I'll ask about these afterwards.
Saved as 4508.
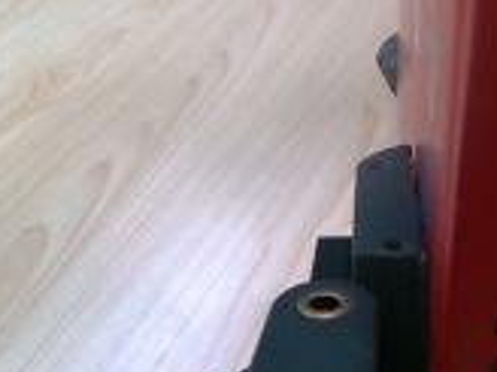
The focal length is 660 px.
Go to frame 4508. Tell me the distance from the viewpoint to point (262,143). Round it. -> 0.38 meters
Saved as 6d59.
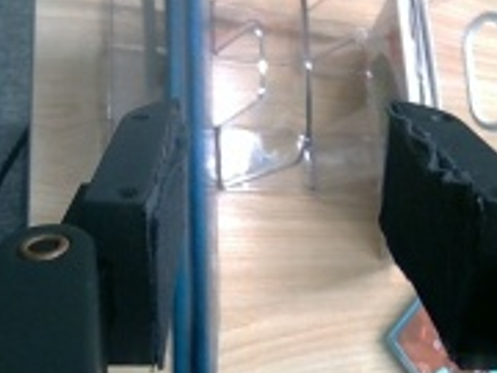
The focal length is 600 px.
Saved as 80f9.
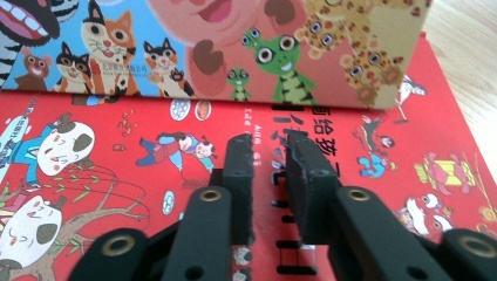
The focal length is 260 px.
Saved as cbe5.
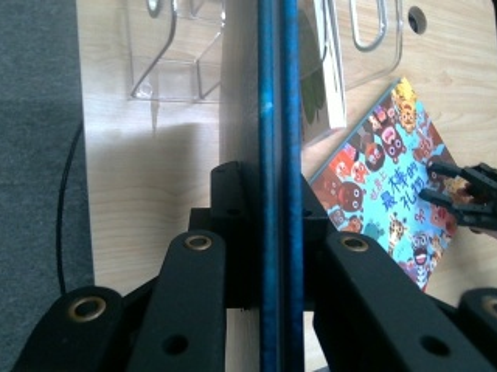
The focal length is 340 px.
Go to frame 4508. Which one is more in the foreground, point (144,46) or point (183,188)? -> Point (183,188)
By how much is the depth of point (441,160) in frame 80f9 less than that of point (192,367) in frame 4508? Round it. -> 0.17 meters
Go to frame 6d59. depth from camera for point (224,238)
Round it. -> 0.43 meters
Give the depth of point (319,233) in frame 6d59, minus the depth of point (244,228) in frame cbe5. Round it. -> 0.38 meters
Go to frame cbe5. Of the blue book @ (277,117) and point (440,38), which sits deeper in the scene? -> Point (440,38)
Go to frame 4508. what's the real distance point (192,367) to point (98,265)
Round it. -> 0.07 meters
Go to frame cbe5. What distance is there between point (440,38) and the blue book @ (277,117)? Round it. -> 0.71 meters
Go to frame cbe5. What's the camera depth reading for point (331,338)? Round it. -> 0.08 meters
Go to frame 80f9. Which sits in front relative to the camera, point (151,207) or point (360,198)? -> Point (360,198)
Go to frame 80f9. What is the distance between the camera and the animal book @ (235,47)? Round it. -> 0.12 meters
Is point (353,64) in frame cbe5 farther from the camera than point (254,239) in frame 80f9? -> Yes
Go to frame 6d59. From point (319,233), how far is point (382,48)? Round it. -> 0.15 meters
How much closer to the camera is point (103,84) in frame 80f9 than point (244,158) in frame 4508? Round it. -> 0.25 meters
